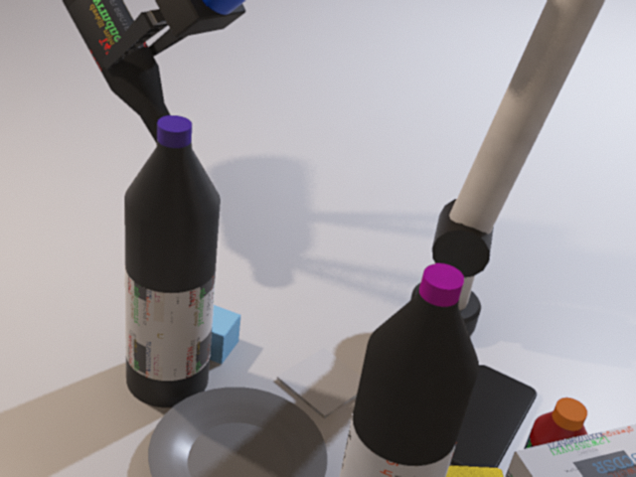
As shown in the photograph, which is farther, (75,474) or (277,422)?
(277,422)

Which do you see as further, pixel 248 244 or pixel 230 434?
pixel 248 244

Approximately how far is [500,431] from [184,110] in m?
0.77

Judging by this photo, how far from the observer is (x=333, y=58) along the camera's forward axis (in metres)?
1.67

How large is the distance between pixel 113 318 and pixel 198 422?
0.19 meters

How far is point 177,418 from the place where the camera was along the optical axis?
34.64 inches

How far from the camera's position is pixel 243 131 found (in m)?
1.40

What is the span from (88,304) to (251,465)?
300mm

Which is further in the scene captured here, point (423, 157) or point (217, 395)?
point (423, 157)

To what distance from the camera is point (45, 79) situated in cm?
145.9

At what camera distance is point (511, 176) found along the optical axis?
3.036ft

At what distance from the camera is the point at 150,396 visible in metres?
0.90

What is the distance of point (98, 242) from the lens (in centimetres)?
111.9

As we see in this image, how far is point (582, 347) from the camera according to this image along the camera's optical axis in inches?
42.06

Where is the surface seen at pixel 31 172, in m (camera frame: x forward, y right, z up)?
(1.230, -0.403, 0.093)

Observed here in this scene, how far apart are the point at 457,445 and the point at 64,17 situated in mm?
1177

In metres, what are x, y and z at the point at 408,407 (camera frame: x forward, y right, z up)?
(0.650, 0.068, -0.126)
